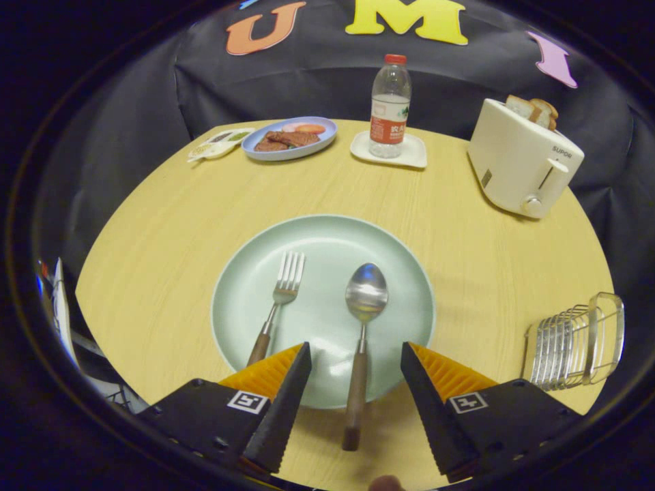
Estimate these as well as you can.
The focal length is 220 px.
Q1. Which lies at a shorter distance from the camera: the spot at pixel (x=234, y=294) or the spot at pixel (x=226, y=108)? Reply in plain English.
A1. The spot at pixel (x=234, y=294) is closest.

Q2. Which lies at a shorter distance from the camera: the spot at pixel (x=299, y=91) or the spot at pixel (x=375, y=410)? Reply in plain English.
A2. The spot at pixel (x=375, y=410) is closest.

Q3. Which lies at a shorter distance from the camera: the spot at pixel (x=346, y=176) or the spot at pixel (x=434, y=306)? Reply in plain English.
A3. The spot at pixel (x=434, y=306) is closest.

